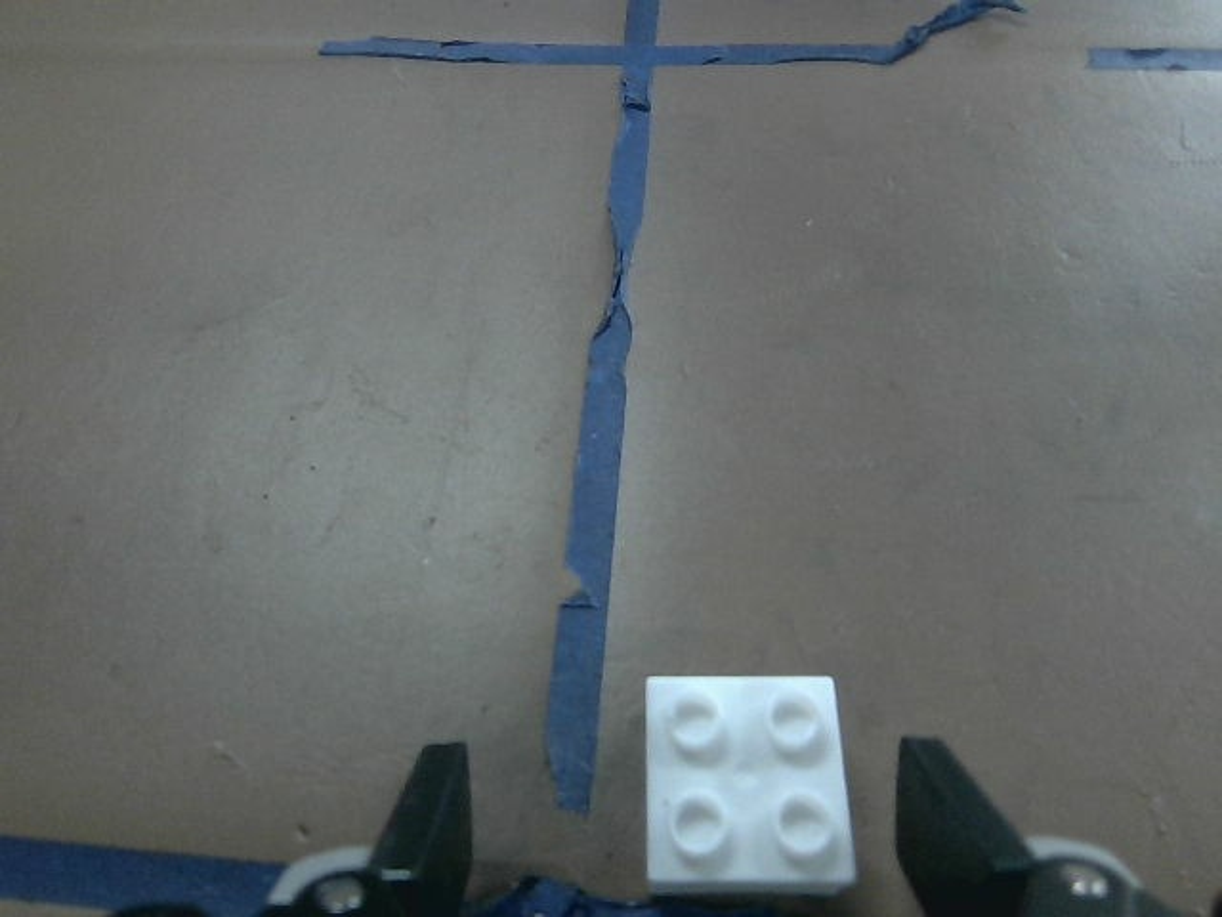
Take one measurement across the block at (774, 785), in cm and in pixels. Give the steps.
Real size: about 3.1 cm
Edge pixels: (648, 785), (844, 785)
Size in pixels = 844 - 648 = 196 px
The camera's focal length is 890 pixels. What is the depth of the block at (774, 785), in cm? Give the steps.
Depth = focal length * real size / size in pixels = 890 * 3.1 / 196 = 14.1 cm
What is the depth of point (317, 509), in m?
0.196
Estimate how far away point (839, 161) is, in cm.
24.7
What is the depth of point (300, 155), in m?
0.258
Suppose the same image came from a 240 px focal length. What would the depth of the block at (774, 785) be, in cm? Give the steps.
Depth = focal length * real size / size in pixels = 240 * 3.1 / 196 = 3.8 cm
